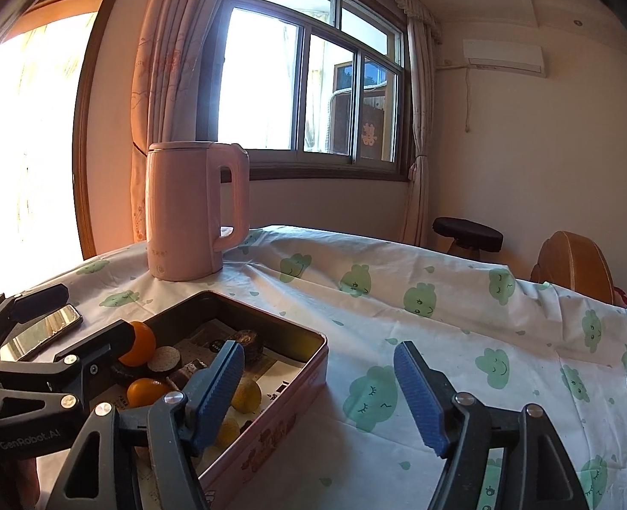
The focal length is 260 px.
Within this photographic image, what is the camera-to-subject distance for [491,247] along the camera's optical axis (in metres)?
1.638

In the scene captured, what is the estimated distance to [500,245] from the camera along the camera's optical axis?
1617 millimetres

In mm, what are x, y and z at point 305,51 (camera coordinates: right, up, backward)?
(-53, 1215, -1220)

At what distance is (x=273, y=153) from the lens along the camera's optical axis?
4.321 feet

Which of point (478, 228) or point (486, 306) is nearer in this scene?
point (486, 306)

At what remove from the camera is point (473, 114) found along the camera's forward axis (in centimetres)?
183.7

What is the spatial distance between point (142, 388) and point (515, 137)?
2.637 metres

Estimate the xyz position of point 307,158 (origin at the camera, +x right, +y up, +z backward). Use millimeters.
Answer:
(-39, 576, -1495)

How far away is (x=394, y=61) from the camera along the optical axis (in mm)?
1839

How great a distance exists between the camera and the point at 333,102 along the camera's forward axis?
5.154 ft

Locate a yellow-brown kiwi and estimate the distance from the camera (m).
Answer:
(246,394), 0.167 m

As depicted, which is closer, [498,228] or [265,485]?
[265,485]

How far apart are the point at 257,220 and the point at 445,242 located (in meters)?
1.708

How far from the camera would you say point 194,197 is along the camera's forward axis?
354mm

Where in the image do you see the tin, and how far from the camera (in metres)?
(272, 417), 0.133 metres

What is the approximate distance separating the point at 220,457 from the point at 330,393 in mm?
119

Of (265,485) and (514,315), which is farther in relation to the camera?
(514,315)

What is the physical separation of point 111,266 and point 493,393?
56.6 cm

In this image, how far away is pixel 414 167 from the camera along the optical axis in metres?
2.098
